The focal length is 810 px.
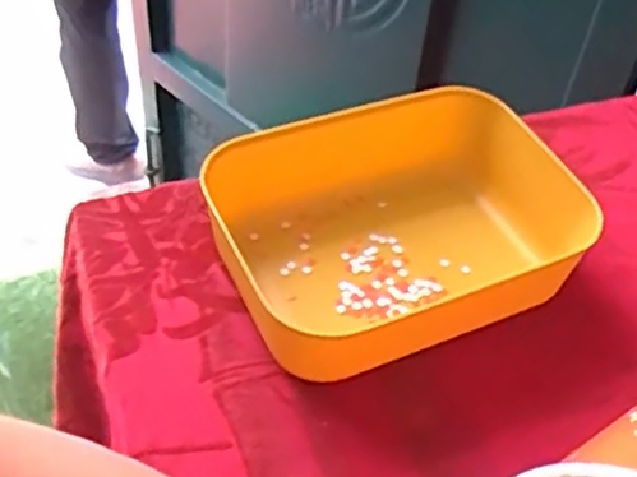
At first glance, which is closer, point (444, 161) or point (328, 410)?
point (328, 410)

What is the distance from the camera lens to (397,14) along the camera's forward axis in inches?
32.56

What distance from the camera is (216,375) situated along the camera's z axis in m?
0.41

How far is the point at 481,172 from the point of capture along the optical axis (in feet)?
1.64

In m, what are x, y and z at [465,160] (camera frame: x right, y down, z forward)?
(0.090, -0.048, 0.497)

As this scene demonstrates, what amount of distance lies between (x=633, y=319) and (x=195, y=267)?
0.813ft

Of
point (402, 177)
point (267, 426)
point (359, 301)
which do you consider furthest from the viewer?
point (402, 177)

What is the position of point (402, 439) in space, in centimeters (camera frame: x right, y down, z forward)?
(4.1, 9.7, 39.1)

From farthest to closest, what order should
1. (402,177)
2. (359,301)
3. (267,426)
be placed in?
1. (402,177)
2. (359,301)
3. (267,426)

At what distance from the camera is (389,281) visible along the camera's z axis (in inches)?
17.82

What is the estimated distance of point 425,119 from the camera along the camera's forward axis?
1.584 feet

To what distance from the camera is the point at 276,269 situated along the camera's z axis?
456mm

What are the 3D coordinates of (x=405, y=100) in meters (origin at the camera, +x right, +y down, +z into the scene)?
(0.051, -0.082, 0.477)

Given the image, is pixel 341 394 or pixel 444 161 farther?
pixel 444 161

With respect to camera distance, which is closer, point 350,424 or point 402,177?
point 350,424

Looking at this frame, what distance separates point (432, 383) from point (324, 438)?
6.4cm

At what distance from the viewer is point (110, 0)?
172.2 centimetres

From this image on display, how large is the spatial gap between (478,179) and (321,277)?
12.3 centimetres

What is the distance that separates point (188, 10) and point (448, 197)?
2.537 ft

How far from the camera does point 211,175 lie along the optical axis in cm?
44.3

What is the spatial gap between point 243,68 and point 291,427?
30.89 inches

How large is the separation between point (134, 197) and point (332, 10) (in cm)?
48.1

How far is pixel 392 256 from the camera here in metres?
0.47
